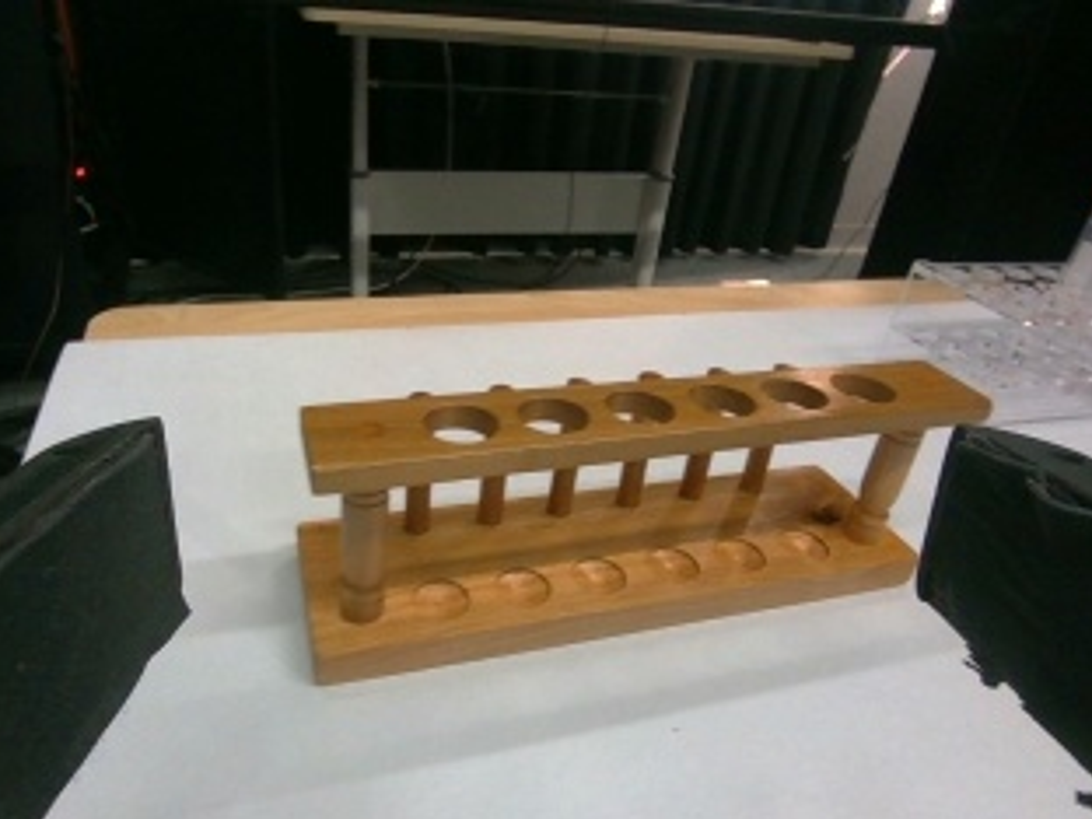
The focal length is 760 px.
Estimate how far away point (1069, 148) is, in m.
1.247
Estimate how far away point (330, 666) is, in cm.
24.2
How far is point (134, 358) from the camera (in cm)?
41.9
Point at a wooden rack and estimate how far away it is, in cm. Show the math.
Location: (498, 575)
Opposite edges: (302, 546), (901, 480)
Apparent span = sqrt((901 - 302)^2 + (546 - 480)^2) = 603 px
Real span ≈ 23.0 cm
Distance from the camera = focal length * real span / apparent span = 760 * 23.0 / 603 = 29.0 cm
